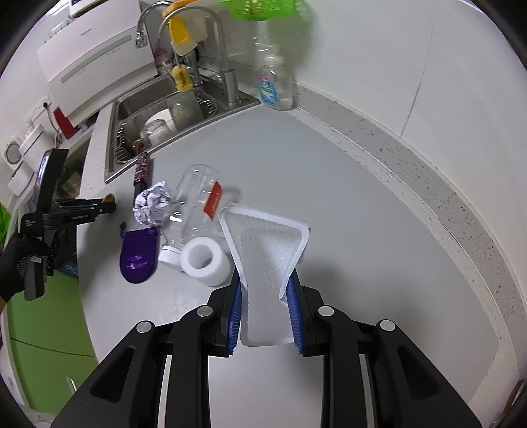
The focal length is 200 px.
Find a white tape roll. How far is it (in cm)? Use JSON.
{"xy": [206, 262], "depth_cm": 19.9}
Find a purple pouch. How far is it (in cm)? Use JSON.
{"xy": [137, 257], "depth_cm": 22.9}
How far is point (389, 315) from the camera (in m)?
0.180
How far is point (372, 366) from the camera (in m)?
0.054
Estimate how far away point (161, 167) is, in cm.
32.5
